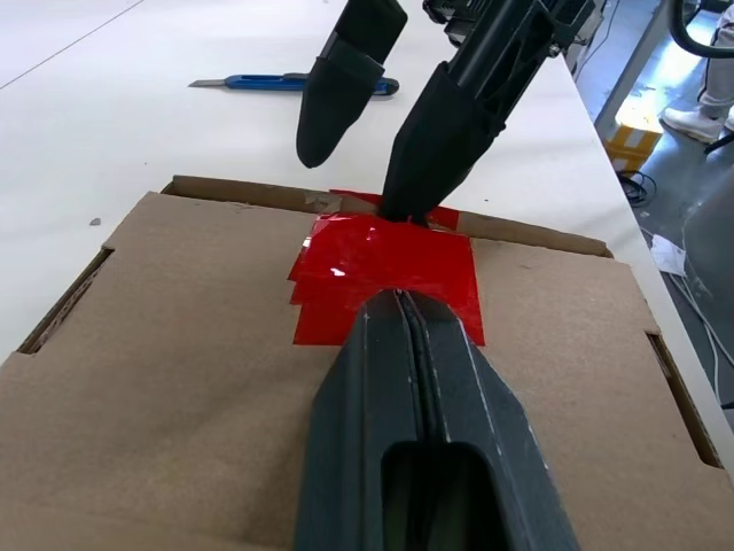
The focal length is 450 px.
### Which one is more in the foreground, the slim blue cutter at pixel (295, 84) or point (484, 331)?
Point (484, 331)

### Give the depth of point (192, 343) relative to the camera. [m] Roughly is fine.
Around 0.10 m

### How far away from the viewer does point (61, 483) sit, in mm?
Around 75 mm

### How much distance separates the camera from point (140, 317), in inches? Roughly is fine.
Around 4 in

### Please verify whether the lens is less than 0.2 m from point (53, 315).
Yes

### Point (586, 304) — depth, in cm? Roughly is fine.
Around 12 cm

